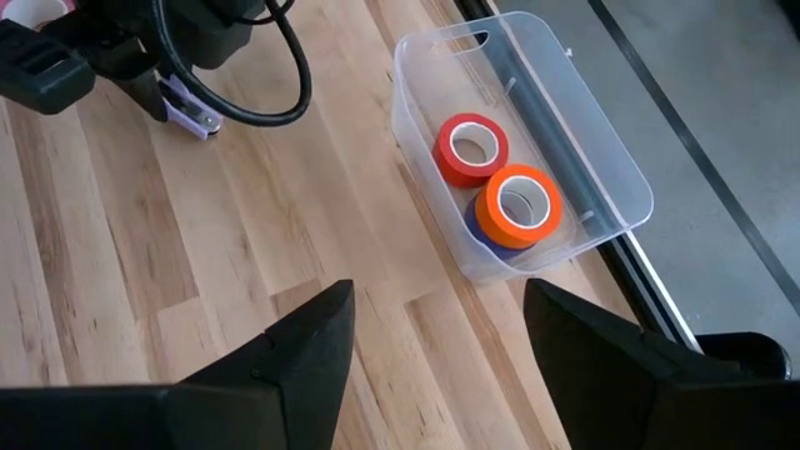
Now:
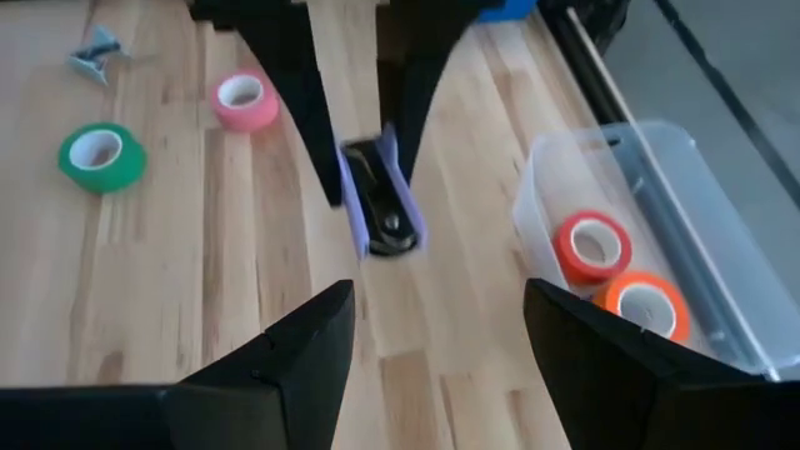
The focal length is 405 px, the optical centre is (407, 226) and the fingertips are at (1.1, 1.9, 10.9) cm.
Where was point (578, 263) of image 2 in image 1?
[459, 165]
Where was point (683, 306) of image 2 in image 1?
[557, 192]
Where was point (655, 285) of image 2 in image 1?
[532, 176]
